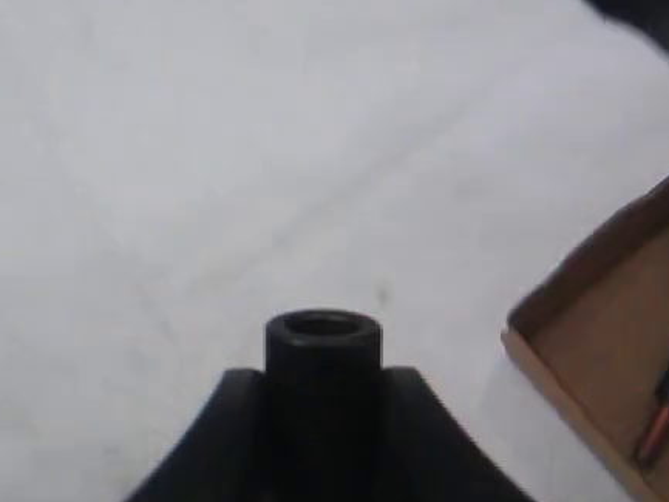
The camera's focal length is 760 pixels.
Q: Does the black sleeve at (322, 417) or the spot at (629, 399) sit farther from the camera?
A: The spot at (629, 399).
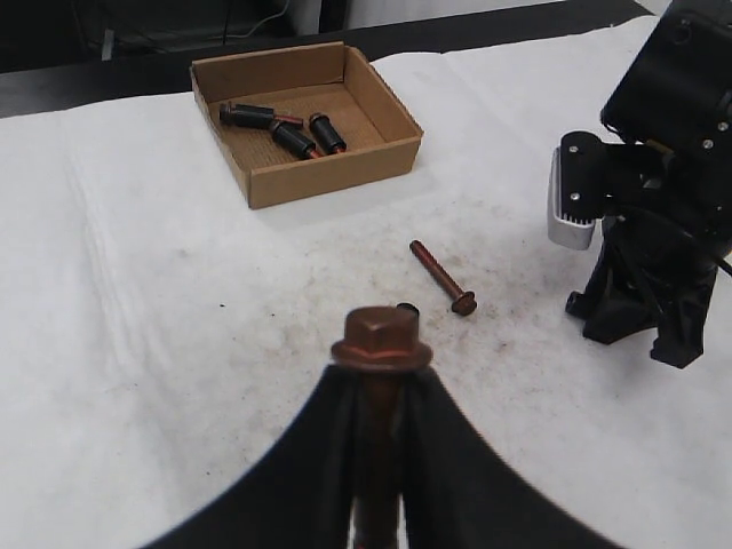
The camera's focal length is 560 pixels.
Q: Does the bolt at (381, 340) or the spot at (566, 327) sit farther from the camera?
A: The spot at (566, 327).
